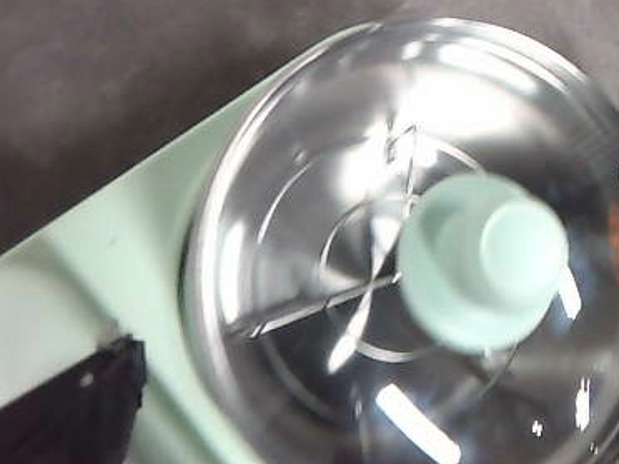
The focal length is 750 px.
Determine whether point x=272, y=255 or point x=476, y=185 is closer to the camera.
Point x=476, y=185.

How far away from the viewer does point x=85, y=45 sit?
About 35.8 centimeters.

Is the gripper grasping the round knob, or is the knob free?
The knob is free; the gripper is not grasping it.

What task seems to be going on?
Handling a lidded kitchen container

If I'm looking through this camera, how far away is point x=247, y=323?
About 23.3 centimeters.

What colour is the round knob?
The round knob is pale mint green.

